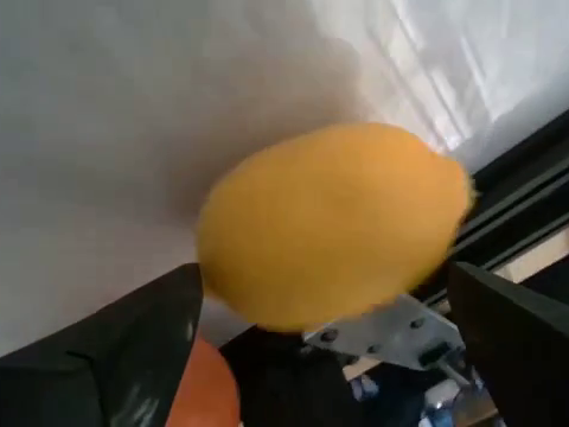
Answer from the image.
the lemon at (333,225) range from camera:
10 centimeters
camera range gap the spot at pixel (401,211) over the spot at pixel (139,354):
3 centimeters
the spot at pixel (55,298) camera range:
15 centimeters
measured depth of the spot at pixel (480,166):
18 centimeters
